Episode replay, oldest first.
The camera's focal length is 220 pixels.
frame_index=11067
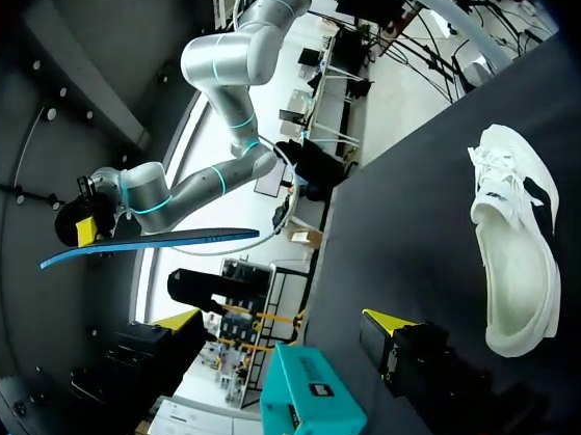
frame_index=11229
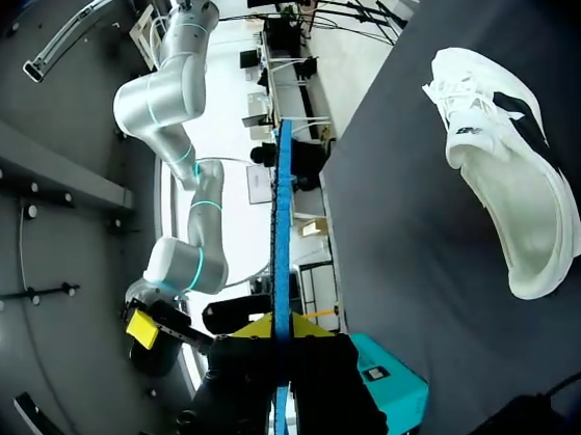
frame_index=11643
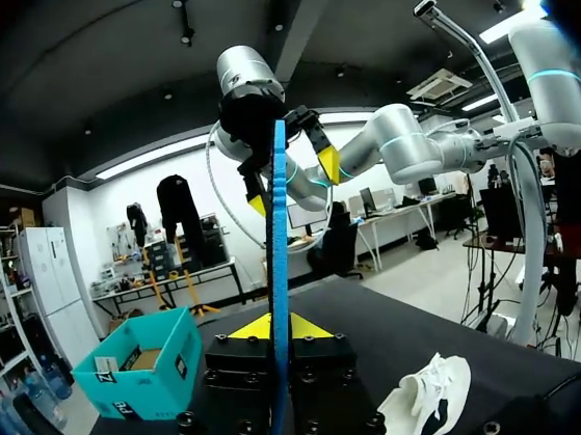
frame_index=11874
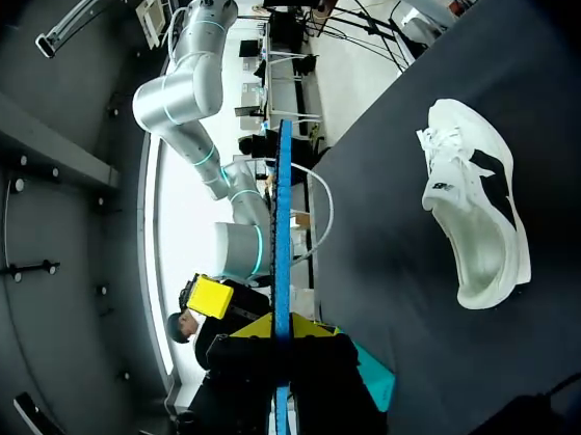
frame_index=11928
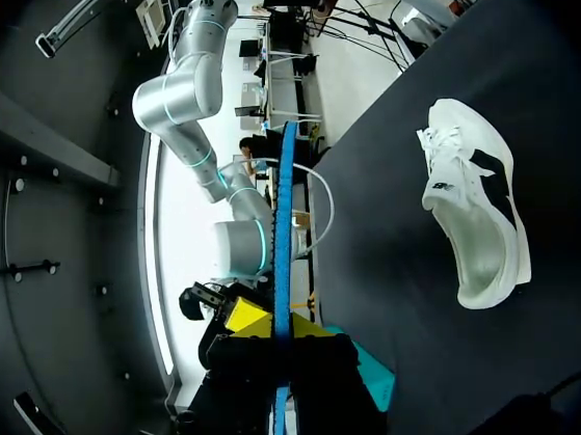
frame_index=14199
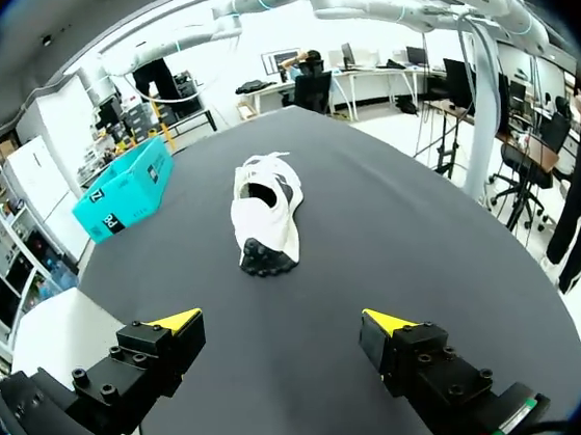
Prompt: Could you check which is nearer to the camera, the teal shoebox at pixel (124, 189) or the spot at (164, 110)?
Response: the teal shoebox at pixel (124, 189)

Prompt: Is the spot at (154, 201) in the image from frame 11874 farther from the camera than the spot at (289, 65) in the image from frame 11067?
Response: no

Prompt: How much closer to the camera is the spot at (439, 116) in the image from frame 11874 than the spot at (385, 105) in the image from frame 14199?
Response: 3.28m

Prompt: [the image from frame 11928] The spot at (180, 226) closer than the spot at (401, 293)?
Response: no

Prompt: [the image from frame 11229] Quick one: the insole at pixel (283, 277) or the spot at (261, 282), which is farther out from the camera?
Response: the spot at (261, 282)

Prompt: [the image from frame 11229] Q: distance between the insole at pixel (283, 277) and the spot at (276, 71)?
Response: around 4.69m

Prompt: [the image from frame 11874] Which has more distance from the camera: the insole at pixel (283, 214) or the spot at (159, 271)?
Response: the spot at (159, 271)

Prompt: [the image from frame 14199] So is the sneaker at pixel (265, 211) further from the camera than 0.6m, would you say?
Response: no

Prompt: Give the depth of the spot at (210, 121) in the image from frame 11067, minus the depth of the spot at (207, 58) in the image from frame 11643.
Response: 1.15m

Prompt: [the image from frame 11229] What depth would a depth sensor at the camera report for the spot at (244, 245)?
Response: around 3.15m

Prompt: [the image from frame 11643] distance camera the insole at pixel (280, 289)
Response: around 0.07m

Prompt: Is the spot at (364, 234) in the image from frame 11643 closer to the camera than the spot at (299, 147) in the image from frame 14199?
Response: no

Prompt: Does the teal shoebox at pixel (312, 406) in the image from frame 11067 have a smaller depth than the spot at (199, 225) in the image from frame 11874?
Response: yes

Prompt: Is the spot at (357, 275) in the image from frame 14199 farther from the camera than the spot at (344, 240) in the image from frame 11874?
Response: no

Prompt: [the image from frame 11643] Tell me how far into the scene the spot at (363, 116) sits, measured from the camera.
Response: around 3.45m

